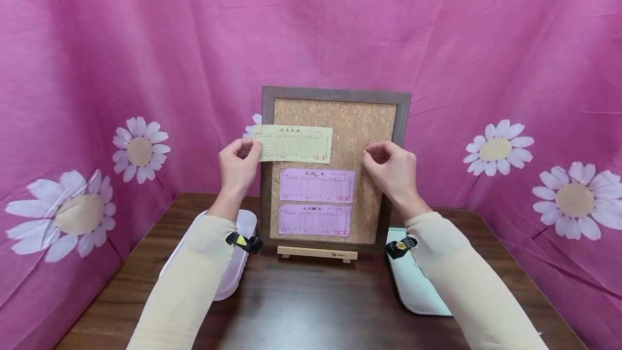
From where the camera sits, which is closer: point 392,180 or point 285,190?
point 392,180

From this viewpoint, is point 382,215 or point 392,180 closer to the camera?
point 392,180

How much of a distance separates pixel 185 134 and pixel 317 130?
1.283ft

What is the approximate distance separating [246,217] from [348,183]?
0.996 feet

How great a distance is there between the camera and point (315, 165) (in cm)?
49.4

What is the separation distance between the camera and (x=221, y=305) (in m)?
0.471

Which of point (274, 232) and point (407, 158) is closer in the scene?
point (407, 158)

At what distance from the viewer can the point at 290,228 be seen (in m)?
0.531

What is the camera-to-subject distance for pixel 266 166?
492mm

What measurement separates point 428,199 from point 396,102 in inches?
17.57

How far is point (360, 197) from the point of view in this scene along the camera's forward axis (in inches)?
20.03

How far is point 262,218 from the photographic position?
527 mm

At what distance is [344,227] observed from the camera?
20.68 inches

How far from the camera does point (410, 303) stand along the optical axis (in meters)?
0.471

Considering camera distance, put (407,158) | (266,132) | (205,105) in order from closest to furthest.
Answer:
(407,158), (266,132), (205,105)

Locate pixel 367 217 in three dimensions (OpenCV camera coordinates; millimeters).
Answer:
(142, 107, 517)

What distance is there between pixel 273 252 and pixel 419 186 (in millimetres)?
500

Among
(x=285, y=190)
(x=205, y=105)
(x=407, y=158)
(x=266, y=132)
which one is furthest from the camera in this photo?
(x=205, y=105)

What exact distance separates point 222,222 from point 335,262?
1.092ft

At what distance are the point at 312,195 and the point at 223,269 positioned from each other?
24.3 cm

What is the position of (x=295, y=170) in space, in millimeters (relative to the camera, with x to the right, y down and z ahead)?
(-25, -12, 498)

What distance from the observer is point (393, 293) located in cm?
50.7

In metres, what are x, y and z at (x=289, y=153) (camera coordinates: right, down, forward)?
(-0.035, -0.053, 0.482)
